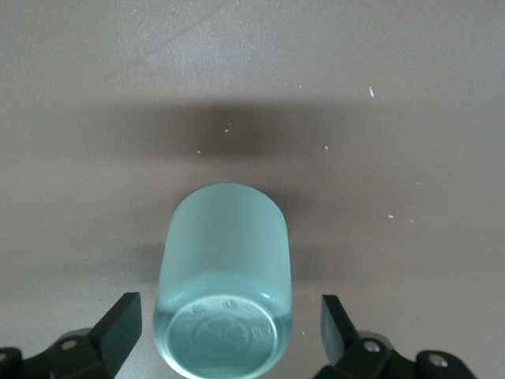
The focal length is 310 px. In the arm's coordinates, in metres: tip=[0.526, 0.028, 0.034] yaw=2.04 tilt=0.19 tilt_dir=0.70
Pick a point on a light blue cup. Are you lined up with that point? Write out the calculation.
Light blue cup: at (223, 316)
Where the gripper would land: (234, 301)
Offset right in the image ≈ -0.003 m
Offset up in the image ≈ 0.028 m, after correcting for the viewing angle (in raw pixels, the point is below the landing spot)
Image right, in the arm's axes = (cos(yaw), sin(yaw)) = (cos(2.04), sin(2.04)) = (-0.452, 0.892)
Image up, in the arm's axes = (-sin(yaw), cos(yaw)) = (-0.892, -0.452)
Move = offset right * image right + offset up * image up = -0.003 * (-0.452, 0.892) + 0.028 * (-0.892, -0.452) = (-0.024, -0.015) m
Goal = tip + move = (0.526, 0.028) + (-0.024, -0.015) = (0.502, 0.013) m
Length of the move = sqrt((-0.024)^2 + (-0.015)^2) = 0.028 m
Lined up (within 0.02 m)? 0.028 >= 0.02, so no
